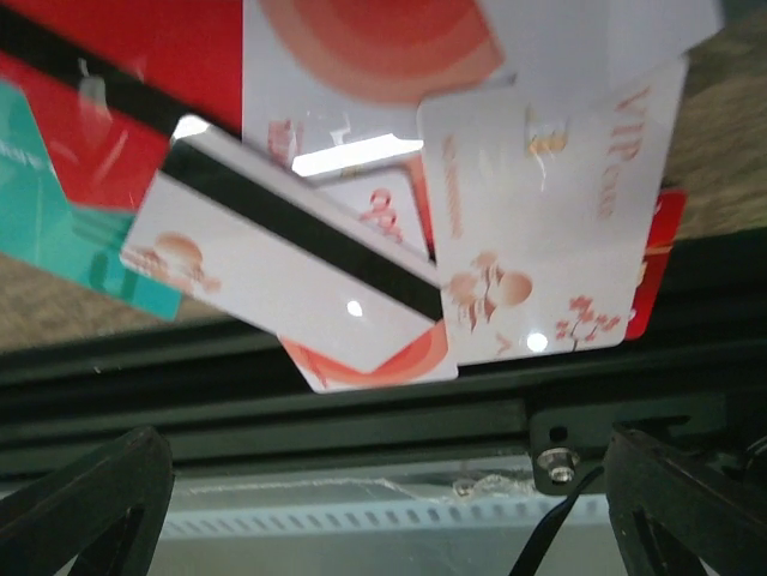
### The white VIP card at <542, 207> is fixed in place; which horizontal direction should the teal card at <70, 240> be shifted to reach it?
right

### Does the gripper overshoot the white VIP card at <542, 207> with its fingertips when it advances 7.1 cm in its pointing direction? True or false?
true

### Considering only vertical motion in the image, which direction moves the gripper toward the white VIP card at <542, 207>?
up

